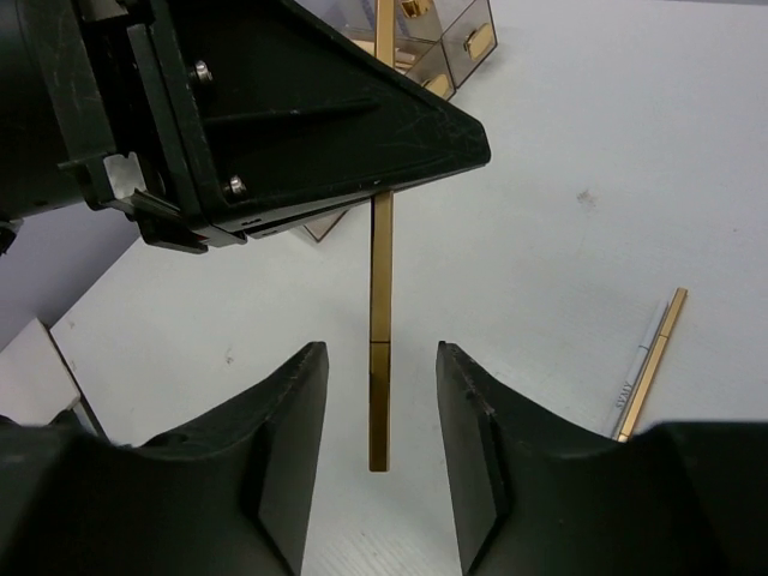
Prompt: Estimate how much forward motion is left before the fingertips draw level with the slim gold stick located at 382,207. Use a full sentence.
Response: Counting only the direction the gripper points, the slim gold stick located at 382,207 is ahead of the jaw tips by 2.6 centimetres.

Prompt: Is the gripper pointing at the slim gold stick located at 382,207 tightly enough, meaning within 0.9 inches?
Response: No

